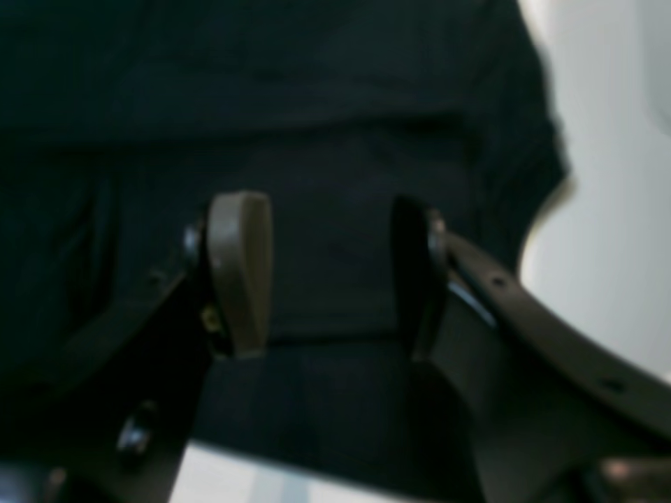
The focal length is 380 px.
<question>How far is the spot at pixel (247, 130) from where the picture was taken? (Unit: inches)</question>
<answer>8.5 inches</answer>
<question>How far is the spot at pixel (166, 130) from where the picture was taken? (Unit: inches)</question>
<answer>8.4 inches</answer>
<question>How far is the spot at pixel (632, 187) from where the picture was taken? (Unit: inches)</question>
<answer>9.0 inches</answer>
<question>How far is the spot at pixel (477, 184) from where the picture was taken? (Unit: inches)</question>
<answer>8.6 inches</answer>
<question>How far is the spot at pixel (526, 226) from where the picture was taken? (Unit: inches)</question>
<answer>8.5 inches</answer>
